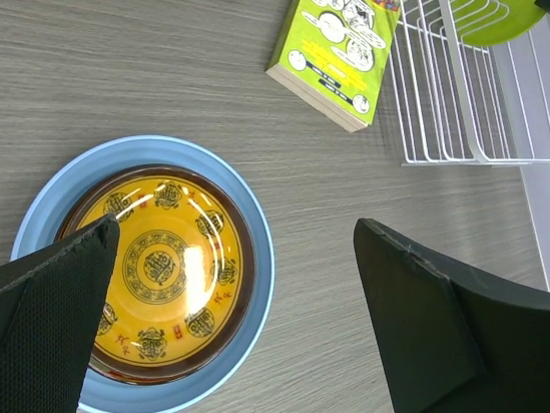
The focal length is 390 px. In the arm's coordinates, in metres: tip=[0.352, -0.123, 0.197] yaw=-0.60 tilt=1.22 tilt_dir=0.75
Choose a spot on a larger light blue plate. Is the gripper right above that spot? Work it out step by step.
Larger light blue plate: at (101, 395)
Where the gripper would land: (118, 255)
Offset right in the image ≈ -0.007 m
Offset up in the image ≈ -0.094 m
Image right, in the arm's axes = (cos(yaw), sin(yaw)) = (cos(-0.60), sin(-0.60)) = (0.825, -0.565)
Image up, in the arm's axes = (-sin(yaw), cos(yaw)) = (0.565, 0.825)
Move = offset right × image right + offset up × image up = -0.007 × (0.825, -0.565) + (-0.094) × (0.565, 0.825) = (-0.059, -0.074) m
Goal = tip + move = (0.352, -0.123) + (-0.059, -0.074) = (0.293, -0.197) m
Length of the move = √((-0.059)² + (-0.074)²) = 0.095 m
Lined up (within 0.02 m)? 0.095 ≥ 0.02, so no
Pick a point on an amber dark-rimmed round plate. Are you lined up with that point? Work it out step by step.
Amber dark-rimmed round plate: at (179, 293)
Where the gripper would land: (118, 255)
Offset right in the image ≈ 0.044 m
Offset up in the image ≈ -0.028 m
Image right, in the arm's axes = (cos(yaw), sin(yaw)) = (cos(-0.60), sin(-0.60)) = (0.825, -0.565)
Image up, in the arm's axes = (-sin(yaw), cos(yaw)) = (0.565, 0.825)
Move = offset right × image right + offset up × image up = 0.044 × (0.825, -0.565) + (-0.028) × (0.565, 0.825) = (0.020, -0.048) m
Goal = tip + move = (0.352, -0.123) + (0.020, -0.048) = (0.372, -0.171) m
Length of the move = √(0.020² + (-0.048)²) = 0.052 m
Lined up (within 0.02 m)? 0.052 ≥ 0.02, so no
